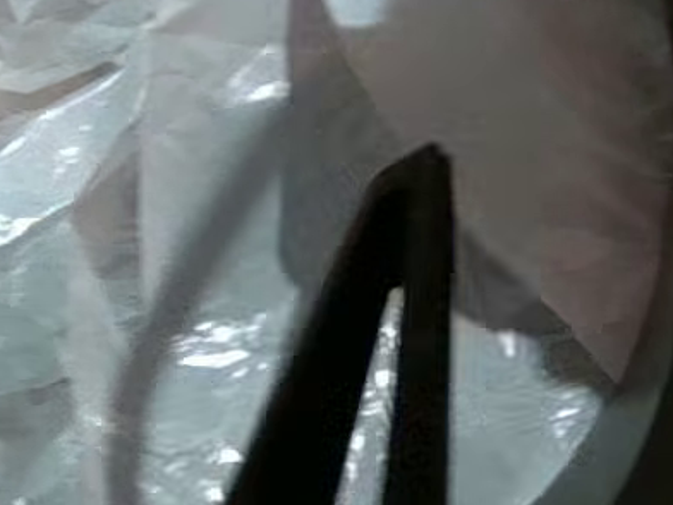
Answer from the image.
Question: Guess how far the spot at pixel column 232, row 169 is from the lens.
Answer: 0.163 metres

Question: closer to camera: the spot at pixel column 194, row 298 or the spot at pixel column 24, row 143?
Answer: the spot at pixel column 194, row 298

Question: From where this photo was taken, how far away is the spot at pixel column 138, row 495?
Answer: 0.182 metres

Question: Who is nearer to the camera, the spot at pixel column 218, row 358 or the spot at pixel column 30, row 492?
Answer: the spot at pixel column 218, row 358

Question: I need to know if the spot at pixel column 48, row 215 is closer than 0.12 metres to the camera.
Answer: no

